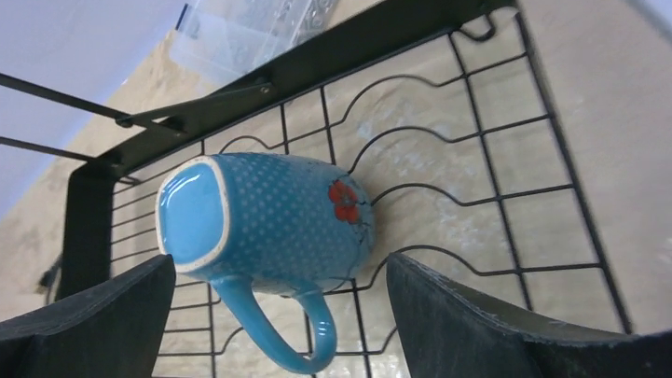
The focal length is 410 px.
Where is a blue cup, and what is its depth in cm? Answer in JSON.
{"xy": [264, 215], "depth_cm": 17.0}
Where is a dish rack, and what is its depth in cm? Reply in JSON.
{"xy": [432, 14], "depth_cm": 22.4}
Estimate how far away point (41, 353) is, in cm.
6.4
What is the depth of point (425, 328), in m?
0.10
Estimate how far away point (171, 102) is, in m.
0.44
